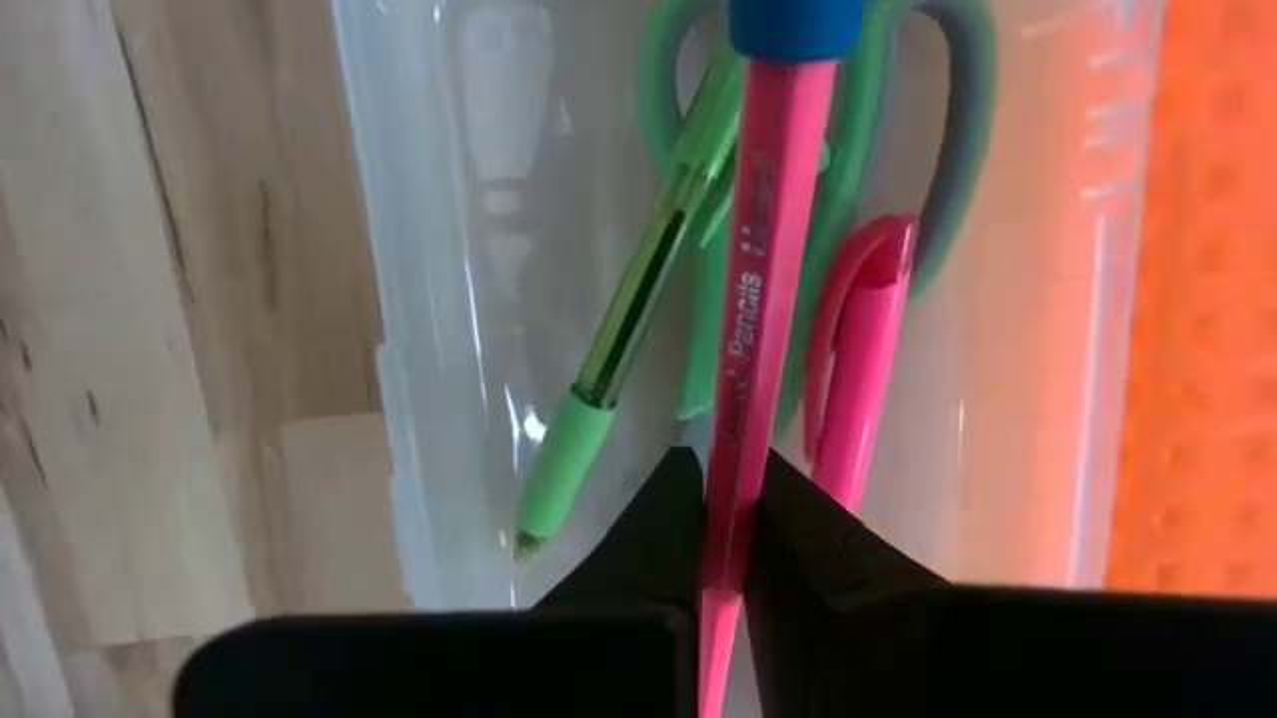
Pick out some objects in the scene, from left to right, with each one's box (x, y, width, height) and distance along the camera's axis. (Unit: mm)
- clear plastic bin: [333, 0, 828, 608]; 132 mm
- green pen: [515, 50, 229, 508]; 121 mm
- green scissors: [638, 0, 360, 429]; 123 mm
- pink pen: [698, 0, 164, 718]; 56 mm
- pink pen: [804, 215, 114, 296]; 128 mm
- orange plastic basket: [1107, 0, 170, 596]; 164 mm

